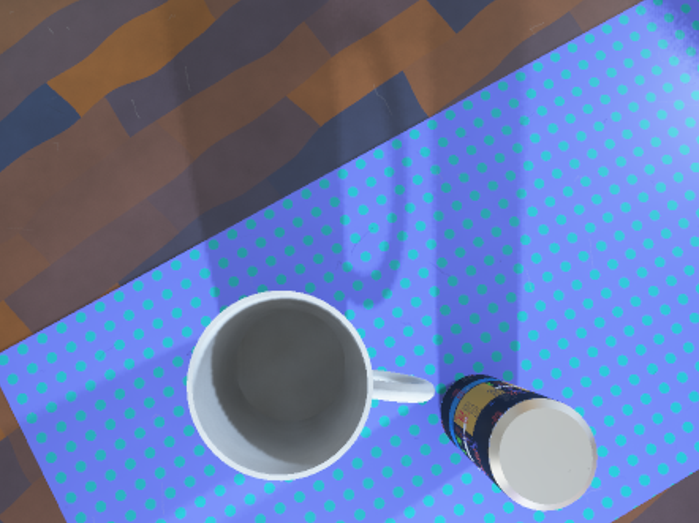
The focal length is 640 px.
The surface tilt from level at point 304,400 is 0°.
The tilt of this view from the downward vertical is 5°.
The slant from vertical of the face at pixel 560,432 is 90°.
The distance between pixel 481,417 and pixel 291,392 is 15 centimetres.
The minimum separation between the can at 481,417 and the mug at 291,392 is 2 centimetres.
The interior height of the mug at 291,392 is 12 centimetres.
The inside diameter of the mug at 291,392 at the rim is 9 centimetres.
